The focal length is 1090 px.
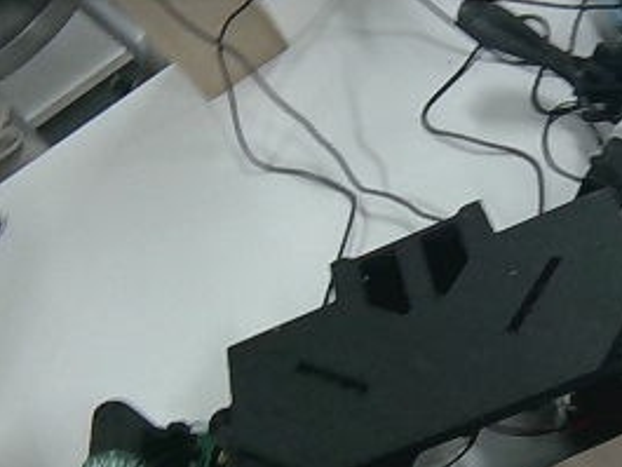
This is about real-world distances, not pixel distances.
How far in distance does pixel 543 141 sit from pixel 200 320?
303 millimetres

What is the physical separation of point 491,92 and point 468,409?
38.5 cm

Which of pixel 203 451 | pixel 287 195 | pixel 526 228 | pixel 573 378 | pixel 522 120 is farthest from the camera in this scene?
pixel 287 195

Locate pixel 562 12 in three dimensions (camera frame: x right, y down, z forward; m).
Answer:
(0.201, -0.177, 0.876)

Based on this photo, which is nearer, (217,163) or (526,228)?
(526,228)

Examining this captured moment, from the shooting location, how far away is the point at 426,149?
34.04 inches

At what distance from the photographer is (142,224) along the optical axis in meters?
0.991

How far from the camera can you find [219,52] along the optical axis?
1.002 metres

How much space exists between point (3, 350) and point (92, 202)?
15.6 cm

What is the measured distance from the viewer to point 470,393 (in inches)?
21.56

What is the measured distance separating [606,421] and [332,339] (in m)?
0.160

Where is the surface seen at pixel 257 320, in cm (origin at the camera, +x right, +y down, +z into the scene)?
(-4.1, 6.7, 85.2)

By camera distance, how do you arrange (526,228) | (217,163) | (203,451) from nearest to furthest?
(526,228)
(203,451)
(217,163)

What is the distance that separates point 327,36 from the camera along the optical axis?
101.4cm

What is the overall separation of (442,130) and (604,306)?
34.8 cm

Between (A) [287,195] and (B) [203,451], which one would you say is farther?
(A) [287,195]

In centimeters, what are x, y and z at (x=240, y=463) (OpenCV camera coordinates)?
(-3.8, 12.5, 59.6)

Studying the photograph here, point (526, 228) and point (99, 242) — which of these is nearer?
point (526, 228)

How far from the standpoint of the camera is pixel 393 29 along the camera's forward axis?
0.974m

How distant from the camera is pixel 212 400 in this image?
829 mm

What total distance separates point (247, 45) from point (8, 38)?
1.633 ft

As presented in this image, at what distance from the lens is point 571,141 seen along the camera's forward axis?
31.16 inches

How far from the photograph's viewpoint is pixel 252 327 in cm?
85.1
